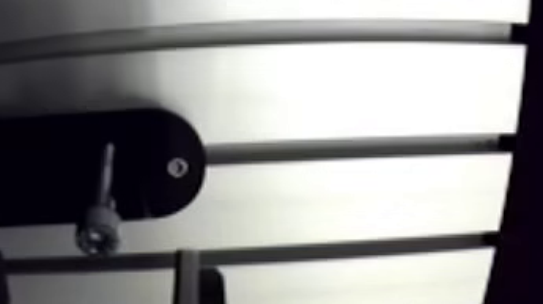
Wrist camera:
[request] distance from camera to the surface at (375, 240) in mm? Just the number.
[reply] 271
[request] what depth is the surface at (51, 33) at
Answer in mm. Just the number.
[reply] 218
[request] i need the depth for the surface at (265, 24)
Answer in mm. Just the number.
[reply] 234
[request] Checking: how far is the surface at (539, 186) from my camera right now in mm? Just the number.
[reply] 1404
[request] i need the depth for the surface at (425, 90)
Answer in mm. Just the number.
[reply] 244
